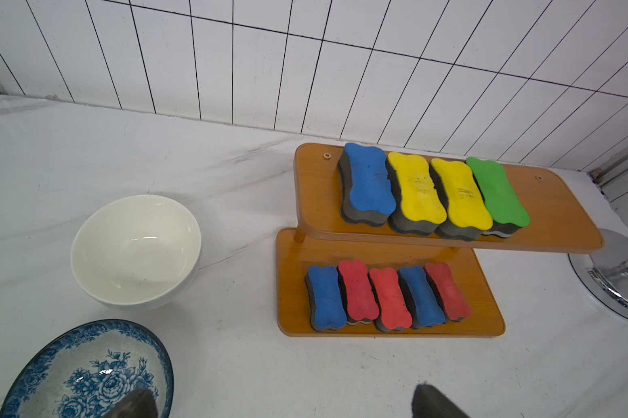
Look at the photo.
How far forward, along the gripper's axis, is the blue-patterned plate at column 84, row 390 from the tips of the jaws, in cm? Number only.
10.0
how far do the fingers have to go forward to get to the blue eraser at column 367, row 184
Use cm. Number only.
14.6
The blue eraser at column 367, row 184 is the target. How far do I shift sideways and vertically to align, in cm?
right: 7.1; up: 3.1
Looking at this frame, how far are the fingertips from the white bowl at column 134, row 251, in cm? Number only.
28.4
Is the gripper currently to the right of the blue-patterned plate at column 84, row 390, so that it must move left? Return a boolean.
True
